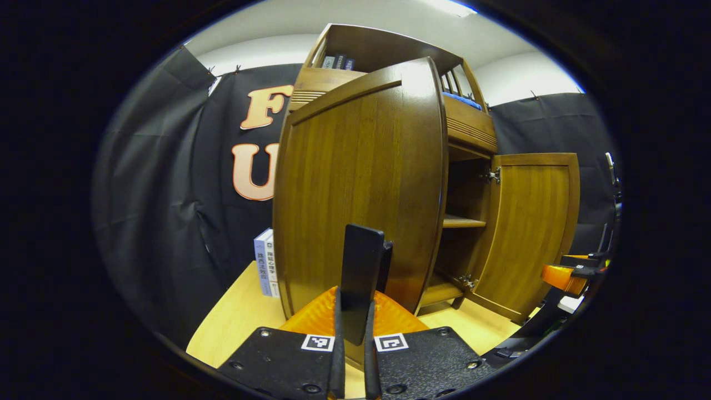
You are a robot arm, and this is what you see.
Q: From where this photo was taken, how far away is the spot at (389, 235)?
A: The spot at (389, 235) sits about 0.148 m away.
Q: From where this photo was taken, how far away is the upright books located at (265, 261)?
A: The upright books located at (265, 261) sits about 0.513 m away.
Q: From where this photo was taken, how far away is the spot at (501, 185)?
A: The spot at (501, 185) sits about 0.361 m away.
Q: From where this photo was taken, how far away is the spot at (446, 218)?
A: The spot at (446, 218) sits about 0.478 m away.
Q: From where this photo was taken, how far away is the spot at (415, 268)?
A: The spot at (415, 268) sits about 0.124 m away.
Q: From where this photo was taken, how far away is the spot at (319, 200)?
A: The spot at (319, 200) sits about 0.229 m away.
